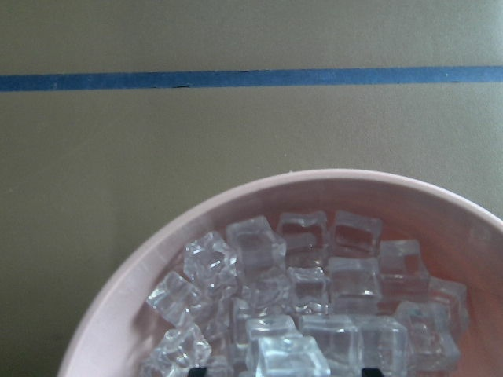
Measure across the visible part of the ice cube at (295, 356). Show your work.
Real size ≈ 2.7 cm
Opposite edges: (258, 356), (324, 356)
Size in the image = 324 - 258 = 66 px
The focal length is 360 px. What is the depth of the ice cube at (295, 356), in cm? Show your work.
Depth = focal length × real size / size in the image = 360 × 2.7 / 66 = 14.7 cm
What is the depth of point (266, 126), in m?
0.225
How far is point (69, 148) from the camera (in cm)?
22.3
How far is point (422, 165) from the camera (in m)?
0.226
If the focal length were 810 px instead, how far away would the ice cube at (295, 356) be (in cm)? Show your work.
Depth = focal length × real size / size in the image = 810 × 2.7 / 66 = 33.1 cm
